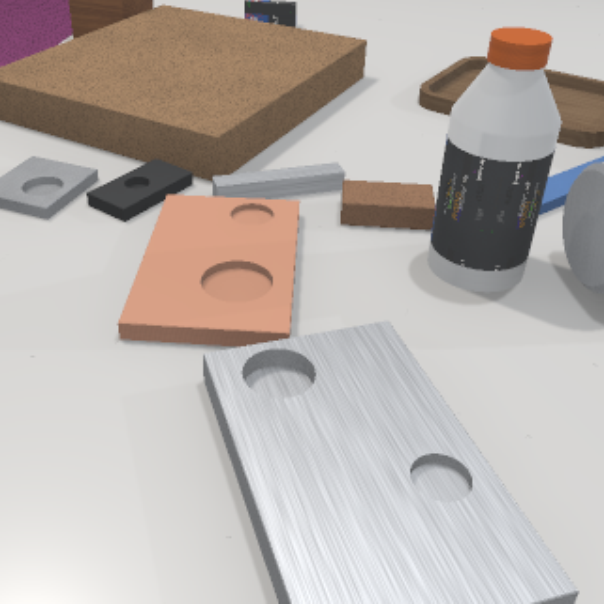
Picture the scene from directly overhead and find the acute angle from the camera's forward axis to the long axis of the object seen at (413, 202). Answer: 88°.
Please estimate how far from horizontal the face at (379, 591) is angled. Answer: 0°.
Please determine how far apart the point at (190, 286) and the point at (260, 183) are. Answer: 0.13 m.
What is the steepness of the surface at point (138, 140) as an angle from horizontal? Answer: 90°.
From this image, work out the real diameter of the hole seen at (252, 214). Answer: 0.03 m.
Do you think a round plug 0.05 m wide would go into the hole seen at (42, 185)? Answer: No.
